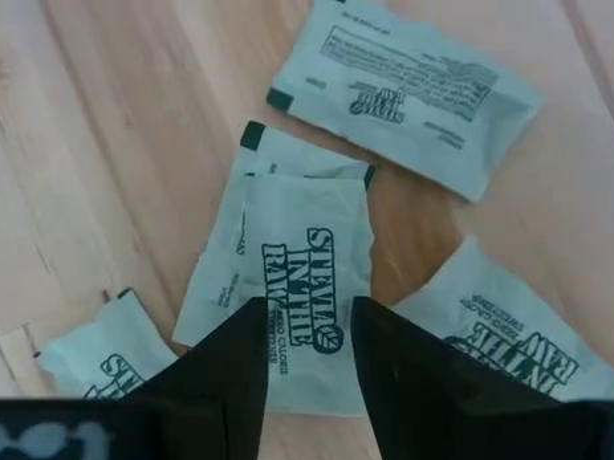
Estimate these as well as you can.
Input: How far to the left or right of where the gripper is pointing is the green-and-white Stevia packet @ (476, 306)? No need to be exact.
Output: Right: 4 centimeters.
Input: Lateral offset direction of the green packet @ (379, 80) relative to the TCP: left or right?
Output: Right.
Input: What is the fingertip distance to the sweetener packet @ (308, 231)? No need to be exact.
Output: ~2 centimeters.
